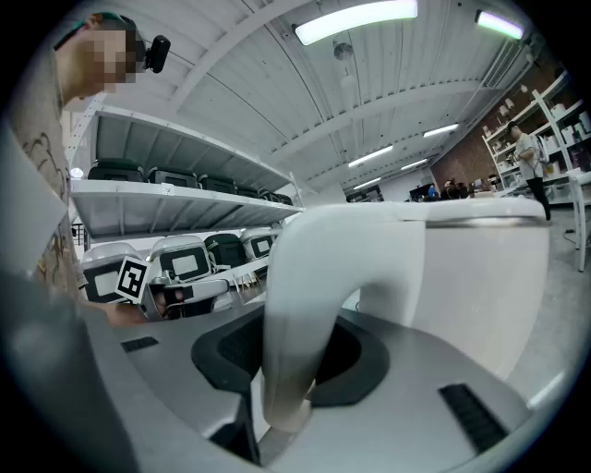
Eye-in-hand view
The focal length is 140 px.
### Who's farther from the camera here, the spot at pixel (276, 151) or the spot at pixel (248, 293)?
the spot at pixel (248, 293)

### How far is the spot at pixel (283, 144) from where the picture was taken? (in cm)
248 cm

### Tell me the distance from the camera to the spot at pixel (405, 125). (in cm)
236 cm

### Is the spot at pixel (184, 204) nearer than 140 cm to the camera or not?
yep

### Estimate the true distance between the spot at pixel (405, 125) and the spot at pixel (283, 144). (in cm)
307 cm

